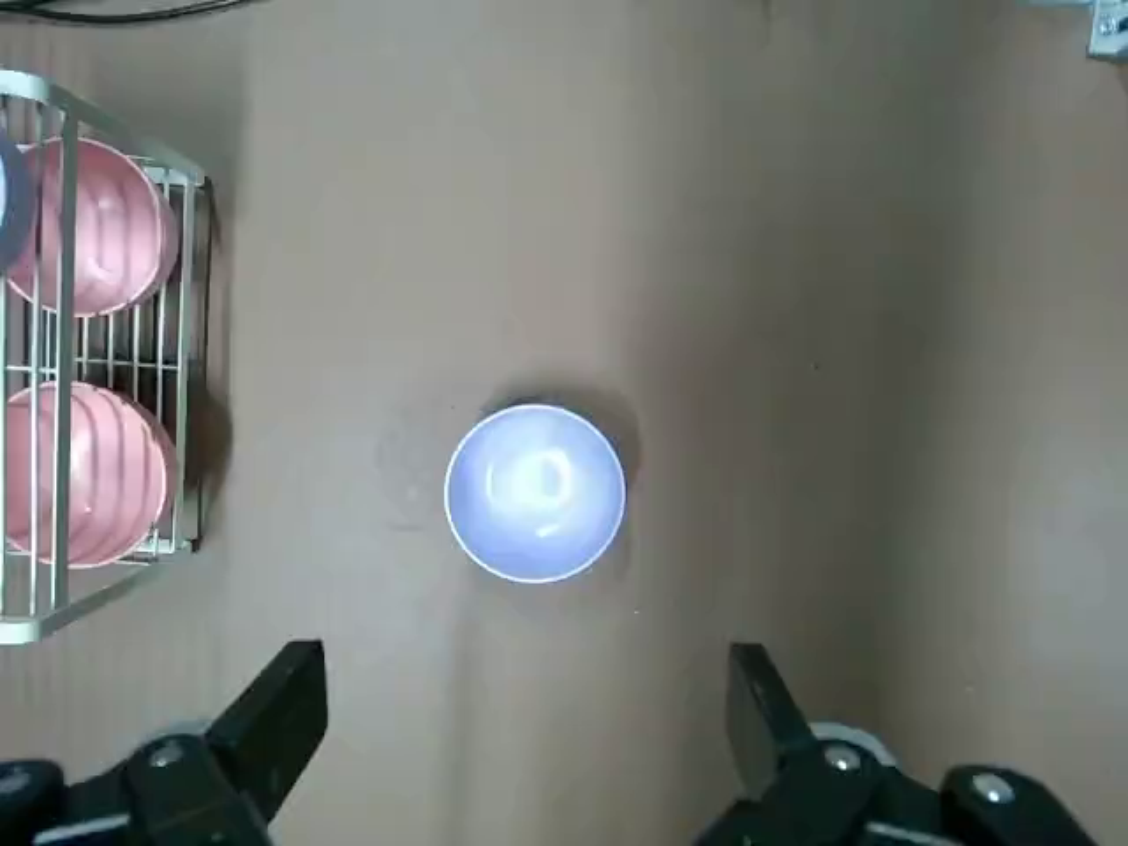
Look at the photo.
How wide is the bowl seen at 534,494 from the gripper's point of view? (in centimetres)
Approximately 13.9 centimetres.
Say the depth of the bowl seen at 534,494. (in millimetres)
Approximately 567 millimetres.
